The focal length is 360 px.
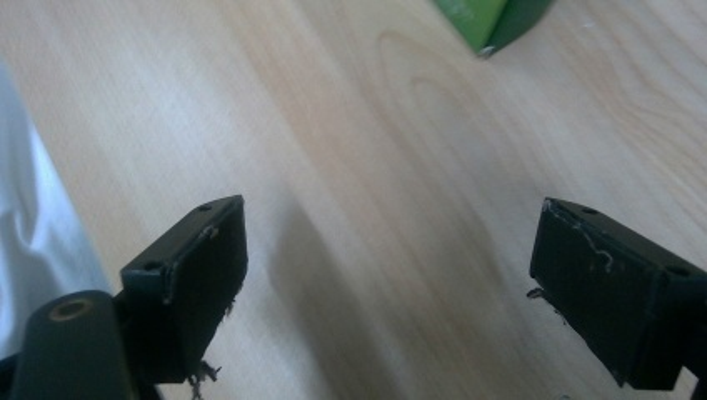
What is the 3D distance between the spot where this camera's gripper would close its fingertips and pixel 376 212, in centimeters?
1.0

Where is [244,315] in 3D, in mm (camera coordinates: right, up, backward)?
(-35, -38, -118)

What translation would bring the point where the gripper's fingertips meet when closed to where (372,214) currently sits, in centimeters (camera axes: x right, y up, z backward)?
(-0.2, 0.2, -0.9)

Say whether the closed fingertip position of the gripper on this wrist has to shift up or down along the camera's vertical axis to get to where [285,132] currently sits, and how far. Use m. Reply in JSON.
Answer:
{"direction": "up", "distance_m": 0.030}

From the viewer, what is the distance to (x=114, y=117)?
13.3 centimetres

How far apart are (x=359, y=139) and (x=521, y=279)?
7.0 cm

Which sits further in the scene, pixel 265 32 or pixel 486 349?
pixel 265 32

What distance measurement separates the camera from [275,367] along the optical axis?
0.115m

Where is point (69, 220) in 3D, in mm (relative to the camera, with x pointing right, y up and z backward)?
(-142, -11, -180)

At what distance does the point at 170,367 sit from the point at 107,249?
0.078 meters

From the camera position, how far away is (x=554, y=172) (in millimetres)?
121

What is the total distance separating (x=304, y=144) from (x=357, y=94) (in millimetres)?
26

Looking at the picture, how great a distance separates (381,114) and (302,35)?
0.043m

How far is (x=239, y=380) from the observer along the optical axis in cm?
11.5

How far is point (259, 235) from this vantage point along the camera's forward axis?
12.2 centimetres

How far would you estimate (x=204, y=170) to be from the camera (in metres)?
0.127

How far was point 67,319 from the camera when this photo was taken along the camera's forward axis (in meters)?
0.057

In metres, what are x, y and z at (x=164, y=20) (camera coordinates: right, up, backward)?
(-0.073, 0.069, -0.139)

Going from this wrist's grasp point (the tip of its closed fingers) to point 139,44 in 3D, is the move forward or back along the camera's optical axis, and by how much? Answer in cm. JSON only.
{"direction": "forward", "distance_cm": 2.5}

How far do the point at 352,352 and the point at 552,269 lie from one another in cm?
6.4

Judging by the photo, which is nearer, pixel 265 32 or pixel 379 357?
pixel 379 357

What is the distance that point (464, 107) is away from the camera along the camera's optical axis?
126mm

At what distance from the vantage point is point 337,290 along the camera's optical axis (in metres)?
0.118

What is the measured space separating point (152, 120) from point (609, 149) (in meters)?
0.160

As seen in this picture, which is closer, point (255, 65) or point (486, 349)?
point (486, 349)
